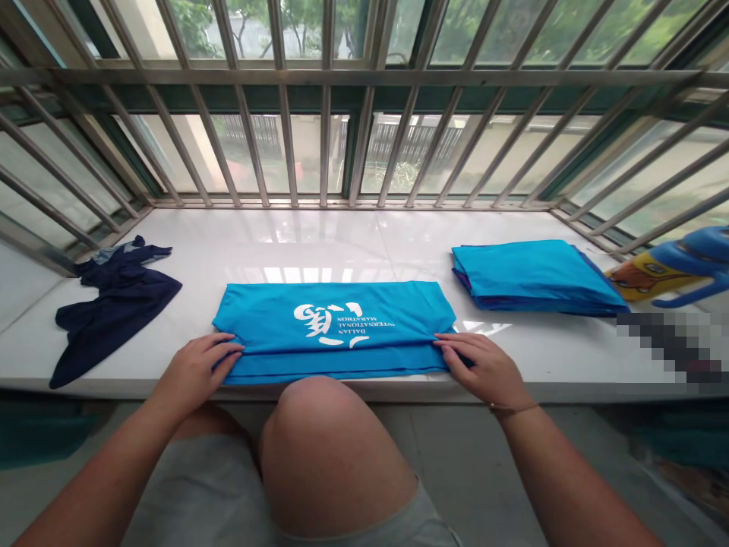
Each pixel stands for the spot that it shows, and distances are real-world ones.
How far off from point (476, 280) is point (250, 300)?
1.599 feet

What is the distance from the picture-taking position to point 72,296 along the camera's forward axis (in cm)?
42.6

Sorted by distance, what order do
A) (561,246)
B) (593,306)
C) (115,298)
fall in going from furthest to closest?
1. (561,246)
2. (593,306)
3. (115,298)

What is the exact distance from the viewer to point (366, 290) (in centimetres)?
55.3

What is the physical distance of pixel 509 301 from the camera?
1.803 feet

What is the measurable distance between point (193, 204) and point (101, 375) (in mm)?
684

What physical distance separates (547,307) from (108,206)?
1.178 meters

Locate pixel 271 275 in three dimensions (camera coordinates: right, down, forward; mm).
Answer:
(-514, 15, 1218)

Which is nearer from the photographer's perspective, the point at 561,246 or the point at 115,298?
the point at 115,298

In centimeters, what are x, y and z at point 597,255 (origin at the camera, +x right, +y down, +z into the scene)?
(65.4, -7.4, 81.9)

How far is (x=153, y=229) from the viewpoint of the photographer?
730mm

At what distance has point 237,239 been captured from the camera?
34.94 inches

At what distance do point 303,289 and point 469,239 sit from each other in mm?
718

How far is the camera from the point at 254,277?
4.028ft

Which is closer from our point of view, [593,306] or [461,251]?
[593,306]

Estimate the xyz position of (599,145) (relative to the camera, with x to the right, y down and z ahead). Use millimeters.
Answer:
(652, -486, 789)

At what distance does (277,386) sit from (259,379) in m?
0.034

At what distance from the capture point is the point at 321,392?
12.86 inches

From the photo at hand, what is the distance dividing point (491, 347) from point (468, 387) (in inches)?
3.55

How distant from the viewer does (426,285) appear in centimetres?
58.9

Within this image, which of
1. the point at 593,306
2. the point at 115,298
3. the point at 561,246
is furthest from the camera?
the point at 561,246

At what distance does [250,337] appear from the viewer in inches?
16.70
